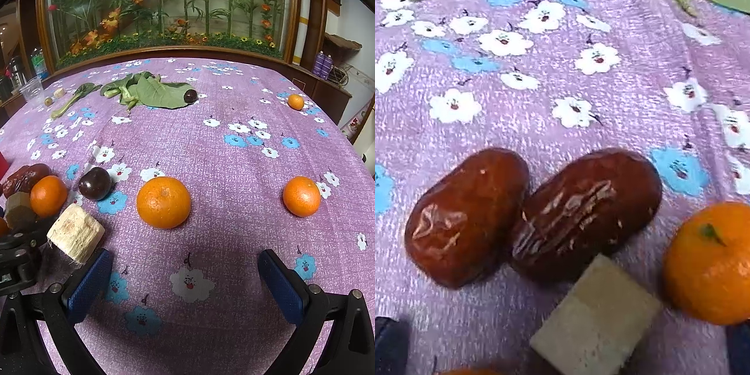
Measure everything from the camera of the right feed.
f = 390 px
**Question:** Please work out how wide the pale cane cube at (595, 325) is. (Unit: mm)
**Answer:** 21 mm

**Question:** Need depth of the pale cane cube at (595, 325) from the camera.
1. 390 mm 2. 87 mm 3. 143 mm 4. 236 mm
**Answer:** 2

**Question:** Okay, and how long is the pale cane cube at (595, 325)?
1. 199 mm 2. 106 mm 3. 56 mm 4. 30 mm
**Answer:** 4

